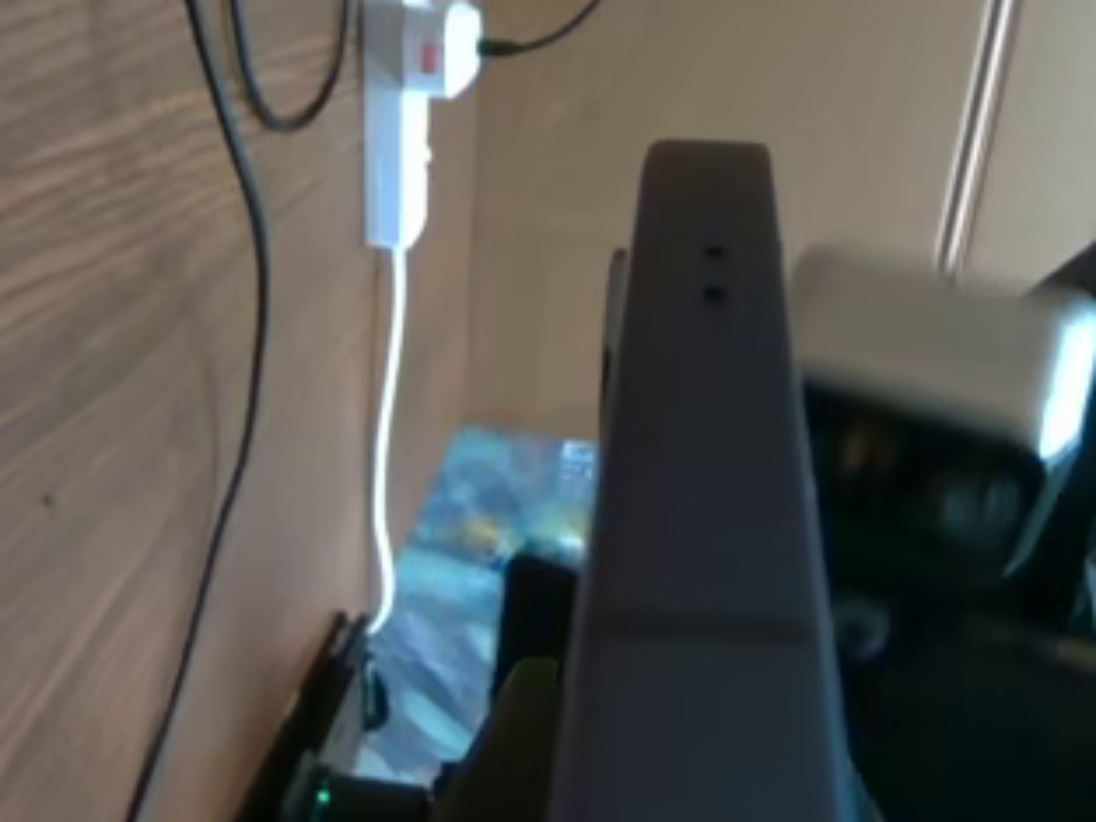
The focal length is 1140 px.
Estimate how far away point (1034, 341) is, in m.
0.154
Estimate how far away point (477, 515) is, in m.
1.171
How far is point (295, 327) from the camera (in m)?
0.582
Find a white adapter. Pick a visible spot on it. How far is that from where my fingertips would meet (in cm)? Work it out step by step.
Where the fingertips would meet: pixel (600, 716), depth ≈ 9.5 cm
White adapter: pixel (418, 29), depth ≈ 62.6 cm
Forward = object depth - fingertip depth = 62.6 - 9.5 = 53.1 cm
Right of the fingertips ≈ -10.5 cm
Down from the fingertips ≈ -19.0 cm
Straight-line distance = sqrt(forward^2 + right^2 + down^2) = sqrt(53.1^2 + (-10.5)^2 + (-19.0)^2) = 57.4 cm
